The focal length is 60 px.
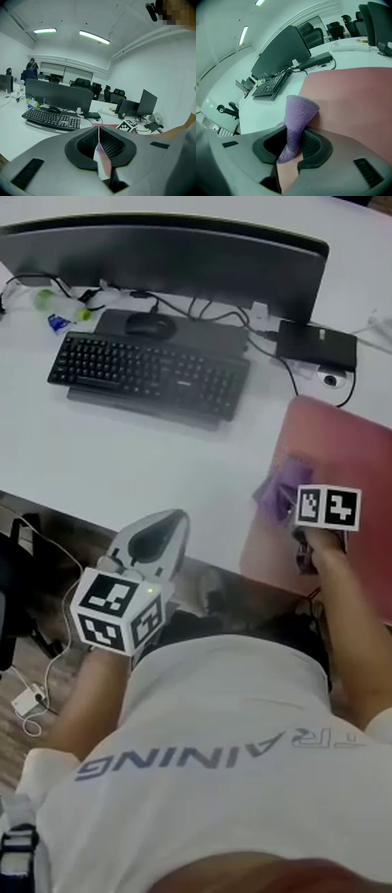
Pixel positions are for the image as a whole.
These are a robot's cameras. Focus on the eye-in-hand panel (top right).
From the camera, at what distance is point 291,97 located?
0.326 feet

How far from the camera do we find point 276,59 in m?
0.406

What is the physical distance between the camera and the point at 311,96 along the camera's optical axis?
15.9 centimetres

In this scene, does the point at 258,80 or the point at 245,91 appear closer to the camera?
the point at 258,80

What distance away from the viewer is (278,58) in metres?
0.393

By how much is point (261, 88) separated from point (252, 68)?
0.470m

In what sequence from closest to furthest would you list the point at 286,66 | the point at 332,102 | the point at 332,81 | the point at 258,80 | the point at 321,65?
the point at 332,102 < the point at 332,81 < the point at 321,65 < the point at 286,66 < the point at 258,80

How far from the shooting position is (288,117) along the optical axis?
0.090 meters

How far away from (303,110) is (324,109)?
0.060m

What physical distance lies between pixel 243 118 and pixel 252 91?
2.460 ft

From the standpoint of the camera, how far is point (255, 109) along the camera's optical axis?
13.12 inches

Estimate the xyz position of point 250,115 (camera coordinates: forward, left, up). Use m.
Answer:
(0.322, 0.283, -0.118)

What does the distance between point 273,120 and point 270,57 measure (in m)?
0.482

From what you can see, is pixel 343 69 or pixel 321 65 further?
pixel 321 65

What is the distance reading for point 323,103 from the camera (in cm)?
12.7

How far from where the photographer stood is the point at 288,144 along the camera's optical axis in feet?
0.280

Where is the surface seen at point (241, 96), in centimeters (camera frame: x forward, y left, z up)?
(264.4, 301.6, 8.9)

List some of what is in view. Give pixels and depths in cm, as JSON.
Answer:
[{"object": "purple cloth", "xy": [298, 118], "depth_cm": 8.3}]
